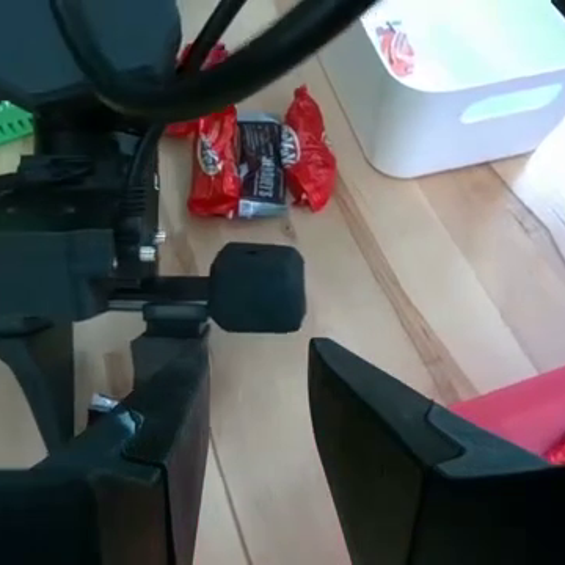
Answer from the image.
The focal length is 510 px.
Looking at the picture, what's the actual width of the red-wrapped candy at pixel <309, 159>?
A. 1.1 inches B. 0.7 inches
A
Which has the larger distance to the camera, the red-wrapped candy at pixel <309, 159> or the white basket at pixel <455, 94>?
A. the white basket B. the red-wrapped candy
B
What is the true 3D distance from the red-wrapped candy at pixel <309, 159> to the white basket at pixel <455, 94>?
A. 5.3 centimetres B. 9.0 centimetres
B
